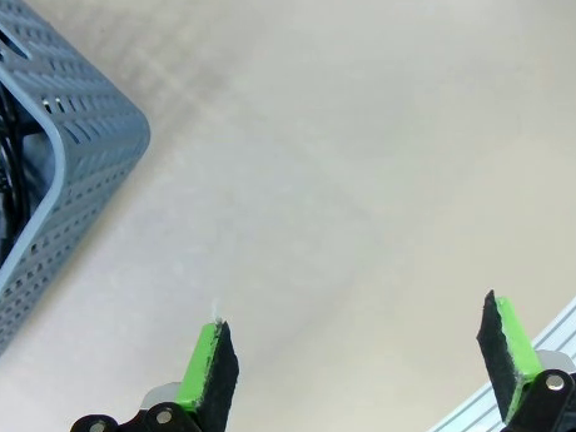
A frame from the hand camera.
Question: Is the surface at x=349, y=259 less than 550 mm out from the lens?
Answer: Yes.

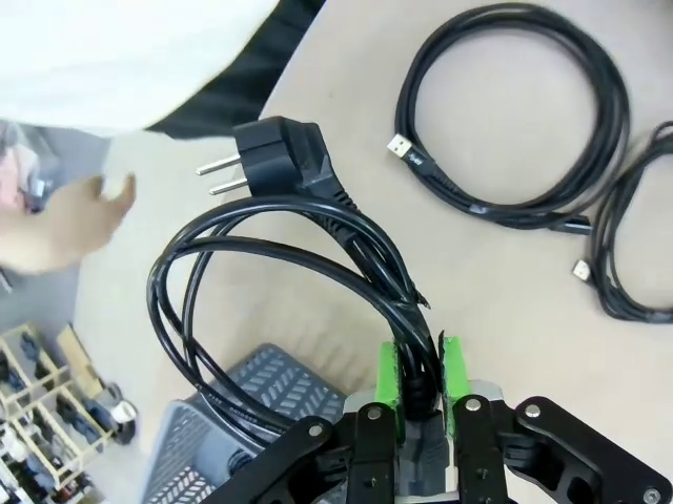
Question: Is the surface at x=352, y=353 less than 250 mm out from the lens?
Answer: No.

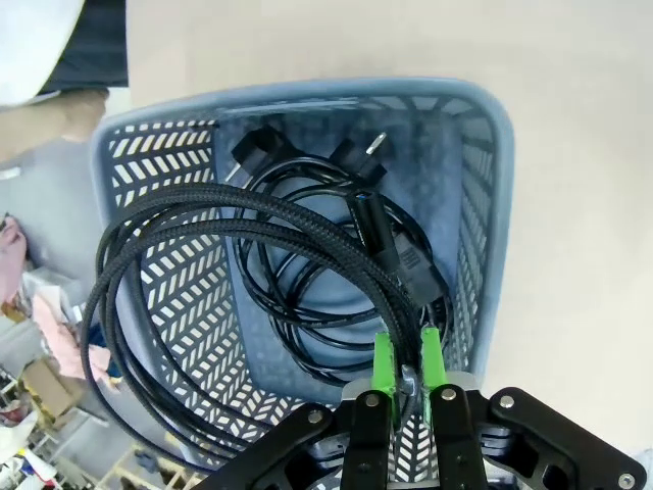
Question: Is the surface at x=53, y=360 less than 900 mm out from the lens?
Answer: No.

